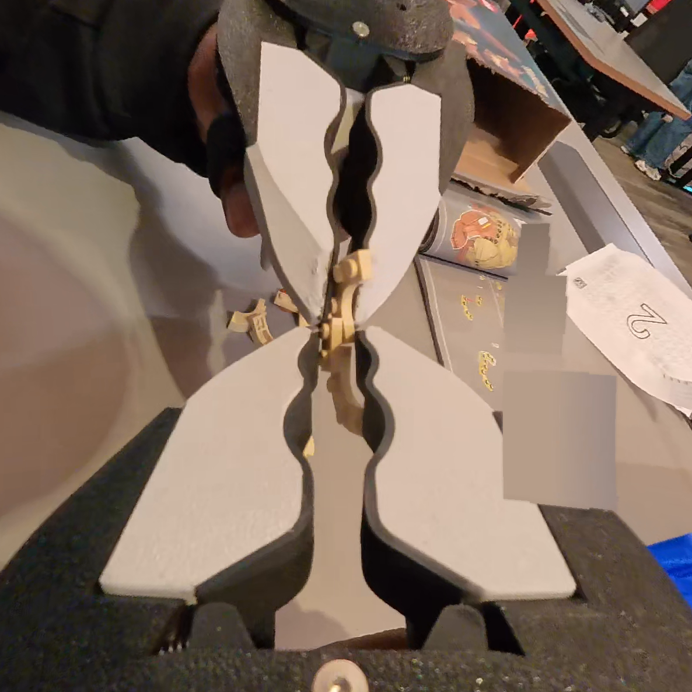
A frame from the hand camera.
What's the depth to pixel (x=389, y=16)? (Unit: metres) 0.173 metres
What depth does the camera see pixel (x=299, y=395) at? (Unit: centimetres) 9.8 centimetres
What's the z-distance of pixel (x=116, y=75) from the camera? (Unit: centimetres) 25.1 centimetres
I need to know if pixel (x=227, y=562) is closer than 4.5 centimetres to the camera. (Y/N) N
